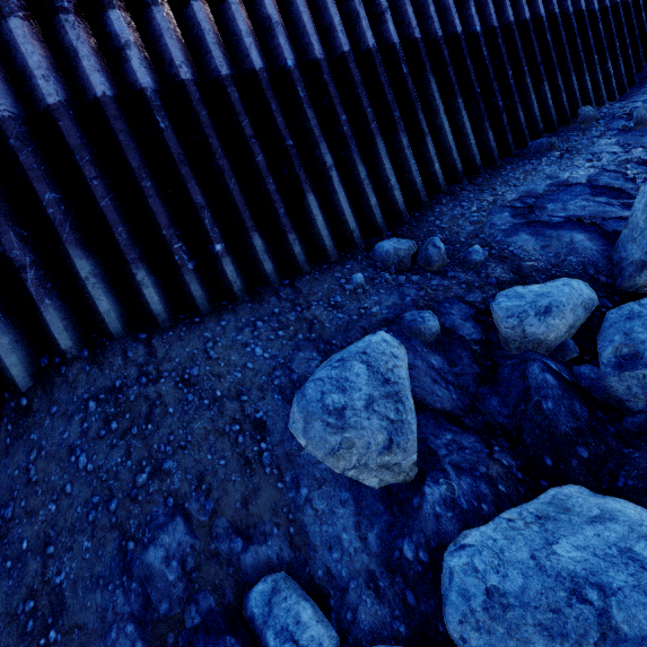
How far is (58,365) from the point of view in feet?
12.9

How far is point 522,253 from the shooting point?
456 cm

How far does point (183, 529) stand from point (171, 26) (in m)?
5.54

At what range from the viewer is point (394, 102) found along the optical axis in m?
5.75

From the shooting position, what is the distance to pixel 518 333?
3.40 m

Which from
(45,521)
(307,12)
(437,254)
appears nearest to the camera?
(45,521)

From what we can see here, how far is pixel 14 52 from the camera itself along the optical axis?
3703 millimetres

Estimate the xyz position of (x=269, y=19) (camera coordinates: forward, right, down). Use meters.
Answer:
(4.82, -0.75, -4.16)

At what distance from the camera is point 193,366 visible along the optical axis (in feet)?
12.9

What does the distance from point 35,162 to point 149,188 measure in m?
1.12

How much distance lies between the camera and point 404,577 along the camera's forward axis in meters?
2.57

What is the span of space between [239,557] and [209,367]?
1.83 meters

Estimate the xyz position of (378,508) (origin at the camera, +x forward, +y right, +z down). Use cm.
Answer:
(290, 43, 146)

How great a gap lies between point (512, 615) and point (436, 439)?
146cm

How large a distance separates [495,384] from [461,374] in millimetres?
323

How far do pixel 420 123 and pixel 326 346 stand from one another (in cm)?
435

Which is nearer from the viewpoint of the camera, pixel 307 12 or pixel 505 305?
pixel 505 305

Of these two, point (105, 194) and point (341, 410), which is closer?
point (341, 410)

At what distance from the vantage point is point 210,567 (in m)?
2.78

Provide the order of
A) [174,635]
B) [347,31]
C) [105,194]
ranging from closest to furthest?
[174,635]
[105,194]
[347,31]

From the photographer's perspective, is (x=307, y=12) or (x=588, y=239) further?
(x=307, y=12)

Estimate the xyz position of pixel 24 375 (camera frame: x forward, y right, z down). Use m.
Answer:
(3.78, -3.17, 0.55)

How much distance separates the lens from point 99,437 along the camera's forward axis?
3477 mm
